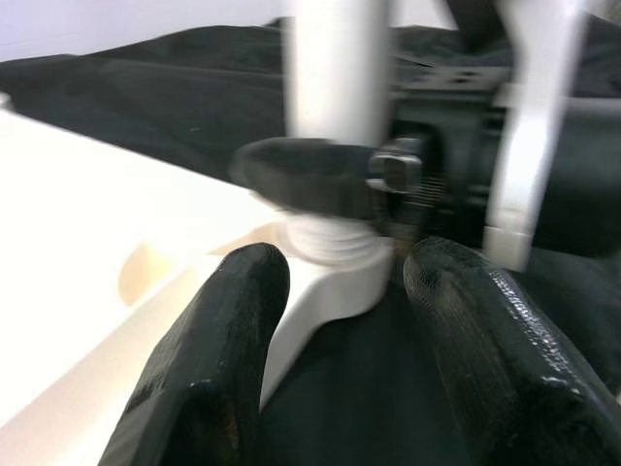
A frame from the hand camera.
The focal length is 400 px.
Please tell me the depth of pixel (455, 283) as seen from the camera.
about 7.1 centimetres

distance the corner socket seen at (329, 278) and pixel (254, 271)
about 9.4 centimetres

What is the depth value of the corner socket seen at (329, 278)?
about 17.1 centimetres

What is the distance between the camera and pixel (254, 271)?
about 8.0 centimetres

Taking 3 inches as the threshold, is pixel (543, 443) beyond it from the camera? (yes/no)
no

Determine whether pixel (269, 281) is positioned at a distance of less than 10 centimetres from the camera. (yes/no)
yes

